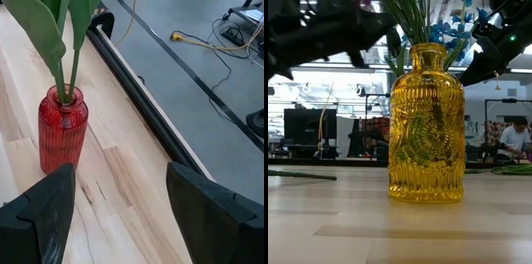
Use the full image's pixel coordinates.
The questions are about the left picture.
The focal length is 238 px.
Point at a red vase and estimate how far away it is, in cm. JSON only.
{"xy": [63, 132], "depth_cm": 23.8}
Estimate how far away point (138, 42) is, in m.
2.253
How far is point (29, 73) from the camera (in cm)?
42.4
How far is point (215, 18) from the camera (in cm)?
289.8
